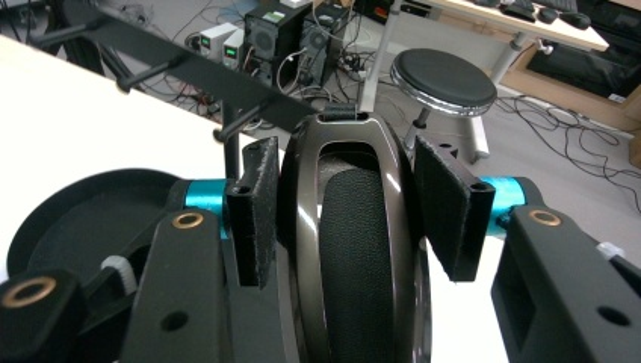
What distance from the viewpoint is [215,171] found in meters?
0.387

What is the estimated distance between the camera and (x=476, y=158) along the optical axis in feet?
5.480

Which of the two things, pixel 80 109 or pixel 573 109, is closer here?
pixel 80 109

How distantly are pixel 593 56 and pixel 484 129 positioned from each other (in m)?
1.072

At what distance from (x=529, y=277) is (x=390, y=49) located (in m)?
2.197

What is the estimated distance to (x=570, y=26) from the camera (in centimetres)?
94.9

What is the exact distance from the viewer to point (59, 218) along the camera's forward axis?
303mm

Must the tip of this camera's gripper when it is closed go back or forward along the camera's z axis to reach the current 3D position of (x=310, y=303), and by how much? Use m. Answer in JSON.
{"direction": "back", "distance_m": 0.024}

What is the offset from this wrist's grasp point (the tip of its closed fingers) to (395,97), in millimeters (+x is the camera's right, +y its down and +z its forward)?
(425, -488, 1780)

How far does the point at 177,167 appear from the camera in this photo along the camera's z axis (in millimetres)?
383

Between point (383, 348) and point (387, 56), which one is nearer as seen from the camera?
point (383, 348)

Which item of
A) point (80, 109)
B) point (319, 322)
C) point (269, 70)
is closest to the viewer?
point (319, 322)

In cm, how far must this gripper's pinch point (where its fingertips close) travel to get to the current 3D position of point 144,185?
30.2

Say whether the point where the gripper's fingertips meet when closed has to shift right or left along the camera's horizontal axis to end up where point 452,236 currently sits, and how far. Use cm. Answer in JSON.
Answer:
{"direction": "right", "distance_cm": 2.6}

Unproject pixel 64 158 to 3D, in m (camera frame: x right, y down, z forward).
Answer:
(-0.282, -0.025, 0.360)

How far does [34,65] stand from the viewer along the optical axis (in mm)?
455

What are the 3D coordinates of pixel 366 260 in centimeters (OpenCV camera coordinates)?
(1.3, 2.2, 9.2)

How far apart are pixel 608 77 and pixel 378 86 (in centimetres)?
169.3

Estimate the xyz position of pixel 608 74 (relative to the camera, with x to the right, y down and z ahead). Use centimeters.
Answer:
(199.0, -73.3, 225.2)

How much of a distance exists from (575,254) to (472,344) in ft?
1.000

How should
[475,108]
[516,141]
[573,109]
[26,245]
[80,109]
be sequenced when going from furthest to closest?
[573,109]
[516,141]
[475,108]
[80,109]
[26,245]

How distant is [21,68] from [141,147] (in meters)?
0.232

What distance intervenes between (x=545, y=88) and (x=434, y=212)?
2.807 meters

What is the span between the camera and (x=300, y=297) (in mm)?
89

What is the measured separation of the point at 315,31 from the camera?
161.7cm

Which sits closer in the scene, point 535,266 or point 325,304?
point 535,266

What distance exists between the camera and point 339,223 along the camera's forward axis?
0.096 meters
